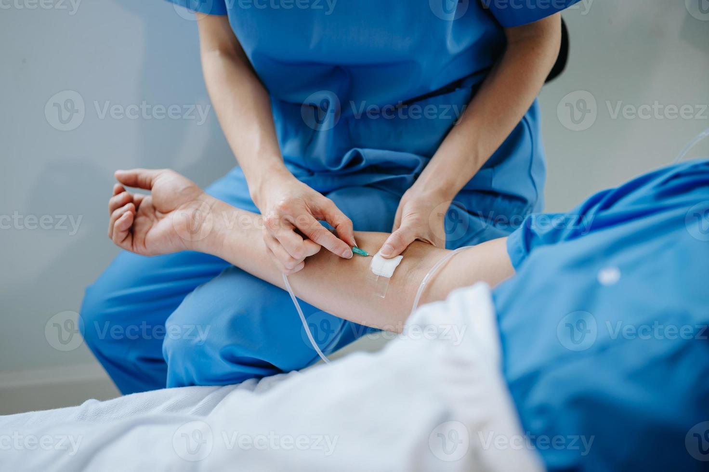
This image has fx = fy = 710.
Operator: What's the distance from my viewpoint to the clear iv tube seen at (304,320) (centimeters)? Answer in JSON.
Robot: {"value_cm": 75.1}
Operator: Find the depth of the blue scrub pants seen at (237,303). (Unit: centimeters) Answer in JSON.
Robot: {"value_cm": 77.1}
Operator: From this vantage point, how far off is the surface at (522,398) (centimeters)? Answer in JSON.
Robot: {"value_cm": 44.9}
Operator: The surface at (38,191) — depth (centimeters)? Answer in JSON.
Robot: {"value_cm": 100.5}
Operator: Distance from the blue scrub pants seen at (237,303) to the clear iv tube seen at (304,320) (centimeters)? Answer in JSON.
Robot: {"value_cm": 7.9}
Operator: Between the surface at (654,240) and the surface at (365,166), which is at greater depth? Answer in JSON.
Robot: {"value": "surface at (365,166)"}
